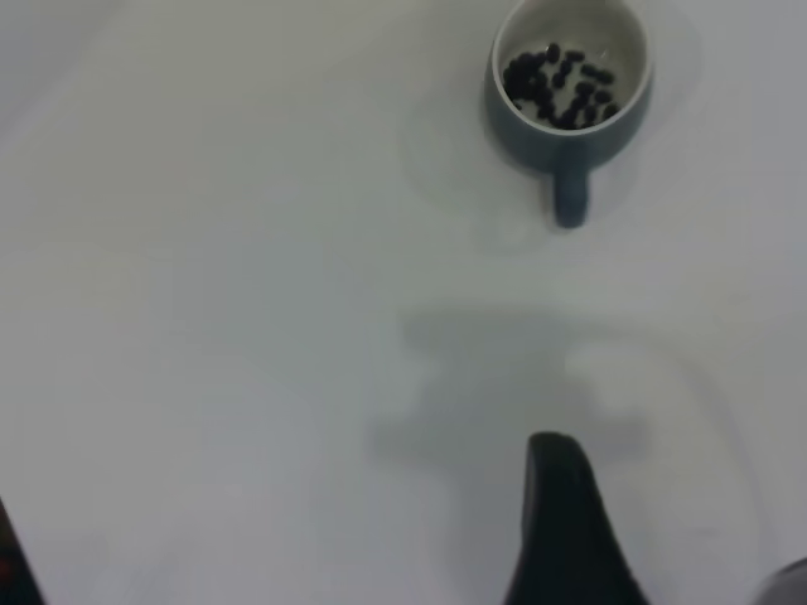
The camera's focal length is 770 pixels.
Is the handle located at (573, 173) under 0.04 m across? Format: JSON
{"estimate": true}

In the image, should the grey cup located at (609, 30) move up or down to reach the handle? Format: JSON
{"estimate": "down"}

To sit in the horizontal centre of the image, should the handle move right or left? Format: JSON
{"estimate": "left"}

